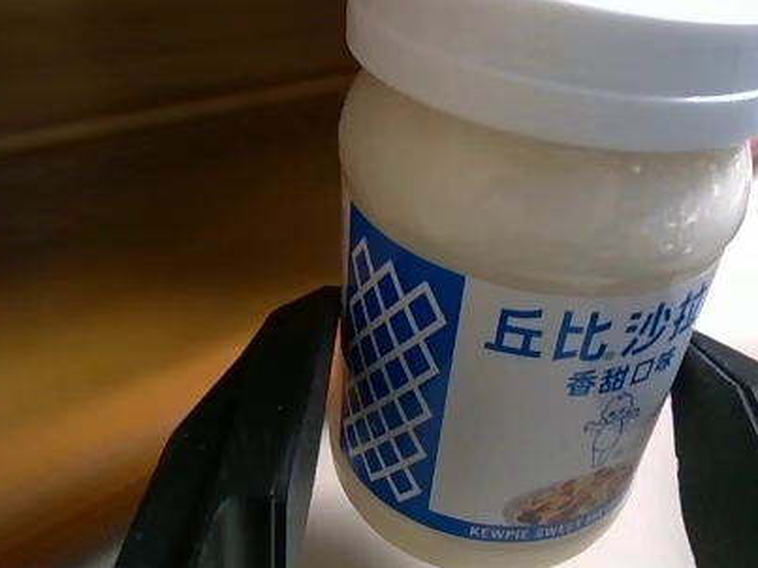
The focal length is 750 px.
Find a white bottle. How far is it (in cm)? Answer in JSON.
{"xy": [578, 66], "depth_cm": 6.7}
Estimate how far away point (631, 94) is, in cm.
6.8
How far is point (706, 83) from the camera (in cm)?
6.9
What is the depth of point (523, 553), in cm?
11.3
